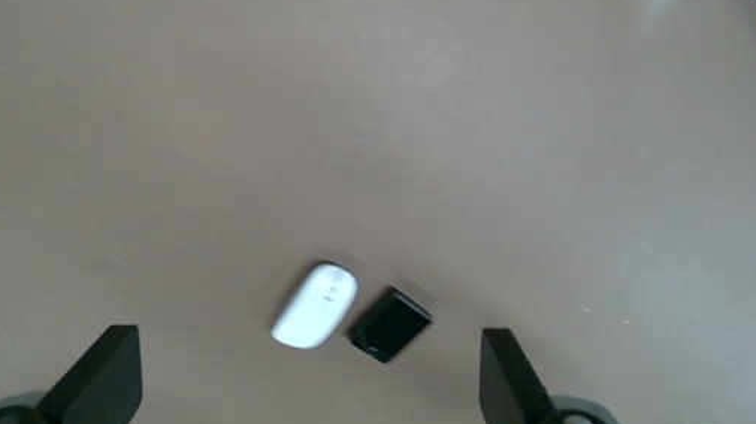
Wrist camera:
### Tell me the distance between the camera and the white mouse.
Close to 64.3 cm.

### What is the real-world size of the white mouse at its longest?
Approximately 10.6 cm.

